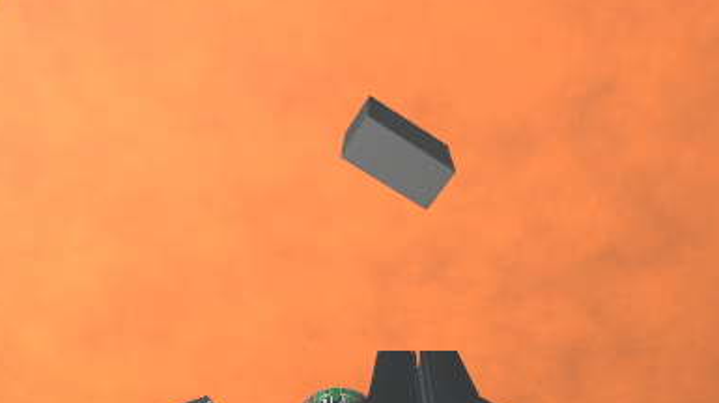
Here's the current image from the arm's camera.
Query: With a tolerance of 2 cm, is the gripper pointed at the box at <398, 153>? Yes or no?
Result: no
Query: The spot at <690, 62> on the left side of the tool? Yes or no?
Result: no
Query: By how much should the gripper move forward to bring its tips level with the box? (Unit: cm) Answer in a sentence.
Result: The fingertips would draw even with the box after a forward move of 29.6 cm.
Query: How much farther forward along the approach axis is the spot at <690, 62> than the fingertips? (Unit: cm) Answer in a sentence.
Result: Projected onto the approach axis, the distance from the fingertips to the spot at <690, 62> comes to 35.0 cm.
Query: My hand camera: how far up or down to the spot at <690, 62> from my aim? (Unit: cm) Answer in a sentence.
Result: The gripper's vertical error to the spot at <690, 62>, expressed in its own frame, is 2.7 cm up.
